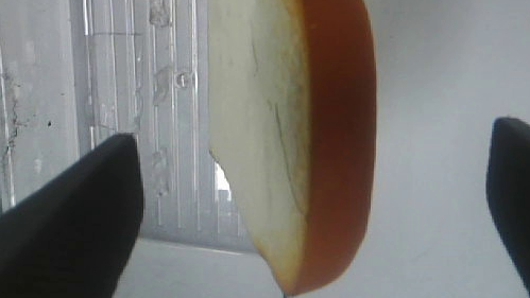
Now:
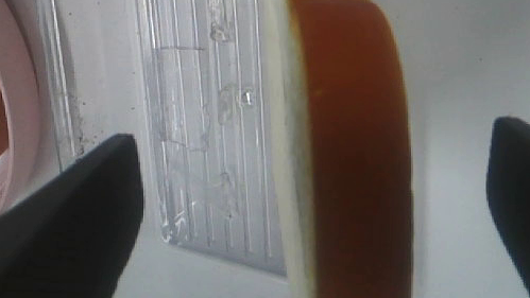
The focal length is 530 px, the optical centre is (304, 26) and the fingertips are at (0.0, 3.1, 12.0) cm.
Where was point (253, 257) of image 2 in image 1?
[182, 232]
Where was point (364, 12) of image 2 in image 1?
out of view
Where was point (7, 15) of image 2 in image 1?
out of view
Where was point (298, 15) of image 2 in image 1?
out of view
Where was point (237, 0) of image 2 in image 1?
out of view
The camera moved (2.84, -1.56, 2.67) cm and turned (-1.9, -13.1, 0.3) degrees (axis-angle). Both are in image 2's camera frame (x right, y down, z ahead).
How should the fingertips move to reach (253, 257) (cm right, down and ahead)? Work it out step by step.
In image 1: (182, 232)
Lens distortion: small
With the camera's turn undone = (182, 232) rotated by (1.9, 13.1, -0.3) degrees = (307, 207)
Disparity in x = 307 − 253 = 54 px
Pixels from centre = 307 − 304 = 3 px
Depth = (focal length × move right − pixels from centre × move ahead) ÷ disparity = (530 × 2.84 − 3 × 2.67) ÷ 54 = (1505.2 − 8.01) ÷ 54 = 1497.19 ÷ 54 = 27.7 cm
Right of the camera = (x − centre x) × depth ÷ focal length = (253 − 304) × 27.7 ÷ 530 = -2.7 cm
Down from the camera = (y − centre y) × depth ÷ focal length = (257 − 26) × 27.7 ÷ 530 = 12.1 cm
From the fingertips = (right, down, depth) − fingertips = (-2.7, 12.1, 27.7) − (0.0, 3.1, 12.0) = (-2.7, 9.0, 15.7) cm
Is that point where the fingertips would close? no
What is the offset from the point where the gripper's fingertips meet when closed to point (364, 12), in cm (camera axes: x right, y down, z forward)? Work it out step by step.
In image 1: out of view, so can't triangulate
Depth by eye ≈ 11.0 cm
Right of the camera = (x − centre x) × depth ÷ focal length = (364 − 304) × 11.0 ÷ 530 = 1.2 cm
Down from the camera = (y − centre y) × depth ÷ focal length = (12 − 26) × 11.0 ÷ 530 = -0.3 cm
From the fingertips = (right, down, depth) − fingertips = (1.2, -0.3, 11.0) − (0.0, 3.1, 12.0) = (1.2, -3.4, -1.0) cm
Is that point where the fingertips would close? no
